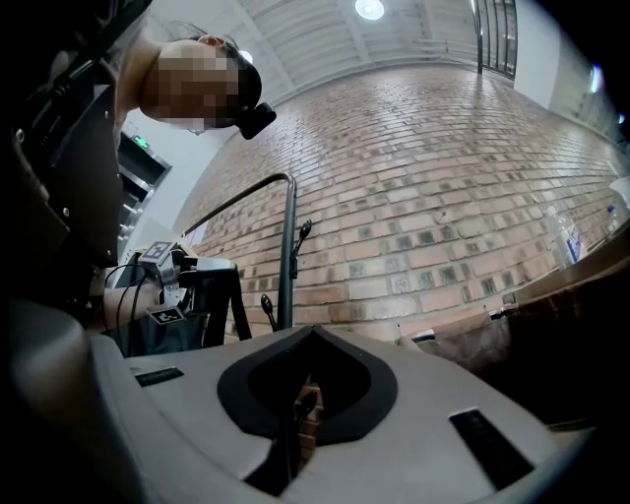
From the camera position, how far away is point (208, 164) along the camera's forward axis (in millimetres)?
2578

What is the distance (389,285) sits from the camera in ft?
1.275

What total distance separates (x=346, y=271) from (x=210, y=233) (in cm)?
104.9

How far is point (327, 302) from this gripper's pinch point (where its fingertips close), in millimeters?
354

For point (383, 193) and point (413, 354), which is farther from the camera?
point (383, 193)

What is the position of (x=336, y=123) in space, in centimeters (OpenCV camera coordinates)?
(16.3, -99.7, 93.9)

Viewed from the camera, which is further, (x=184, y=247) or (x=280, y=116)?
(x=280, y=116)

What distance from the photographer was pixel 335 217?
0.564 m

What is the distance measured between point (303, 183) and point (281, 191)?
0.146 meters

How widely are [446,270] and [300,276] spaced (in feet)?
1.507

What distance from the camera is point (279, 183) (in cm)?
84.4

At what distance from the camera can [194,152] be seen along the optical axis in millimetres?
2313

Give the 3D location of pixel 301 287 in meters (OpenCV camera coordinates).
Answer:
(-0.046, 0.125, 0.498)

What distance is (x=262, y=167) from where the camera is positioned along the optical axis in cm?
106.1

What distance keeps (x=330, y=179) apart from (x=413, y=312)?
2.084 feet

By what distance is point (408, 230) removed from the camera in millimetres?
426

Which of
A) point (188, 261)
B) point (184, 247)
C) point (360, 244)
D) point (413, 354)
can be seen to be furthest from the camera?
point (184, 247)

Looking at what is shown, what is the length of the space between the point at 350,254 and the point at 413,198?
311mm

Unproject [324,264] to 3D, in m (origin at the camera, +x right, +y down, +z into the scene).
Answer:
(0.031, 0.044, 0.500)

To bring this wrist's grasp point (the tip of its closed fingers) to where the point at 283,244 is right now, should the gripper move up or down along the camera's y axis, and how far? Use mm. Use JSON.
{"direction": "up", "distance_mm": 67}

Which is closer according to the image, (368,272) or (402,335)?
(402,335)

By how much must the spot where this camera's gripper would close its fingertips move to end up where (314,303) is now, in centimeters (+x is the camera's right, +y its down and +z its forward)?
(0.5, 11.4, 35.1)

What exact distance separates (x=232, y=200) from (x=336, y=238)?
44.1 centimetres

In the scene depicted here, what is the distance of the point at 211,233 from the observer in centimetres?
97.3

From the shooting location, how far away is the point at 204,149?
99.48 inches

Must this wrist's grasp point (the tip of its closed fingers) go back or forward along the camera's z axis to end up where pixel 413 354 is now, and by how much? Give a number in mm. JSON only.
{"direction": "back", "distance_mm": 42}

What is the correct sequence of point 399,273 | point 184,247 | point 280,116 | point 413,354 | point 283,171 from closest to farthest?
point 413,354, point 399,273, point 184,247, point 283,171, point 280,116
